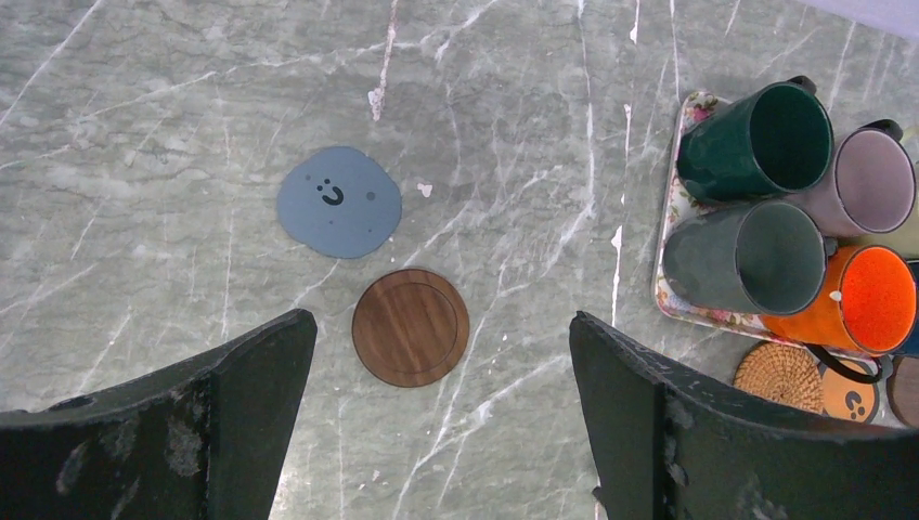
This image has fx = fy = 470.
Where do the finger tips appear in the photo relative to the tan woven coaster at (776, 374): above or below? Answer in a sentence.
In the photo, the finger tips are above the tan woven coaster at (776, 374).

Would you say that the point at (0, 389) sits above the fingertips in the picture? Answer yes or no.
No.

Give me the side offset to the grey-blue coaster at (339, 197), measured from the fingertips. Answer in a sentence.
Measured left/right from the fingertips, the grey-blue coaster at (339, 197) sits 85 mm left.

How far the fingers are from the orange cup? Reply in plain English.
Straight-line range from the fingertips to the orange cup: 410 mm.

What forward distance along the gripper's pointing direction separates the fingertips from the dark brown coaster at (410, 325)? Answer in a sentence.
The fingertips would draw level with the dark brown coaster at (410, 325) after a forward move of 109 mm.

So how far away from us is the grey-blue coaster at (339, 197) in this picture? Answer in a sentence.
Along the camera's viewing axis, the grey-blue coaster at (339, 197) is 354 mm out.

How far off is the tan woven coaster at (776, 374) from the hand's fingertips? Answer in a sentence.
The tan woven coaster at (776, 374) is located 448 mm from the end effector's fingertips.

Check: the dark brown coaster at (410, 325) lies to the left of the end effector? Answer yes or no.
yes

